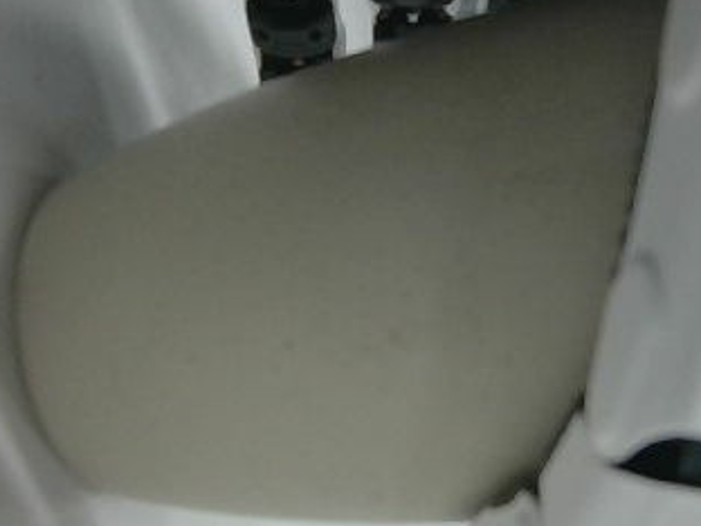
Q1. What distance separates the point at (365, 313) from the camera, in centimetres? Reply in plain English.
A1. The estimated depth of the point at (365, 313) from the camera is 11.3cm.

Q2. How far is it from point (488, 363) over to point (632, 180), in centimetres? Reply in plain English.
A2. A straight line from point (488, 363) to point (632, 180) would be 2.4cm long.

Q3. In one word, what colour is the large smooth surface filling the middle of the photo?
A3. Beige

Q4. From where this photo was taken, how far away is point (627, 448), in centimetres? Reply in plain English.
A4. The camera's distance to point (627, 448) comes out to 9.2cm.

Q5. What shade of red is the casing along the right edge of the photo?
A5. The casing along the right edge isn't red; it is white or pale grey.

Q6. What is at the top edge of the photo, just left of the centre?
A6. a dark, rounded mechanical part

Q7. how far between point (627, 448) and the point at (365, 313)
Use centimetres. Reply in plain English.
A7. The real-world distance between point (627, 448) and the point at (365, 313) is approximately 3.3cm.

